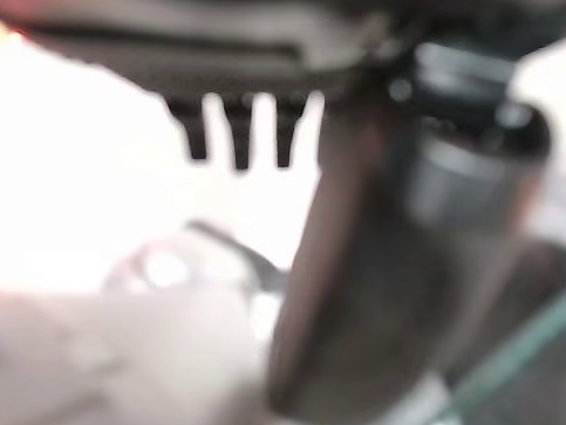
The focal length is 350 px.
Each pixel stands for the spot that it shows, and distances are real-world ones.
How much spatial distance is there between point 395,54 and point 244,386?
4.79 inches

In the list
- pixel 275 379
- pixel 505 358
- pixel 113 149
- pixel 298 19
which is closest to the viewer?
pixel 298 19

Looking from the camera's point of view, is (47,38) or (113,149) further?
(113,149)

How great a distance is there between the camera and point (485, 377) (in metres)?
0.205

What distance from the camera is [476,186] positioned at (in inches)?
1.53

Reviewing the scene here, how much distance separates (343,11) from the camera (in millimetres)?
39

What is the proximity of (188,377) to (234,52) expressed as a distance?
10.5cm

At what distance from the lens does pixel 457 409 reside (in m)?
0.204

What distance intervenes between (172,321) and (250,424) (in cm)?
4.4

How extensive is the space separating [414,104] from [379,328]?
0.031m

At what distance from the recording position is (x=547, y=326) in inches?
8.03

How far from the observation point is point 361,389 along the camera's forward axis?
6.4 centimetres

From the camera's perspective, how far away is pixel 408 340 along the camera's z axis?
0.165 ft

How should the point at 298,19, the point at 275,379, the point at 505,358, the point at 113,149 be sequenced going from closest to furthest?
the point at 298,19 < the point at 275,379 < the point at 505,358 < the point at 113,149

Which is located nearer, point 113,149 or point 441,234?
point 441,234

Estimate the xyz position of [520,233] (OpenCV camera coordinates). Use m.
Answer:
(0.028, 0.002, 0.043)

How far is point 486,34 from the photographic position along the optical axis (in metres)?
0.044

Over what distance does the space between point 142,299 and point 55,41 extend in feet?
0.342

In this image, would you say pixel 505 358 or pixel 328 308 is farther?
pixel 505 358

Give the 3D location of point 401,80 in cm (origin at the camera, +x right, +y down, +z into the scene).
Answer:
(1.6, -1.8, 4.9)

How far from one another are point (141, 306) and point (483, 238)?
116mm

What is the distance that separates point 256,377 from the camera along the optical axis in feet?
0.452

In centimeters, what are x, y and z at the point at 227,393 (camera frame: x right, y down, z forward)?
(-1.9, 6.1, 12.1)
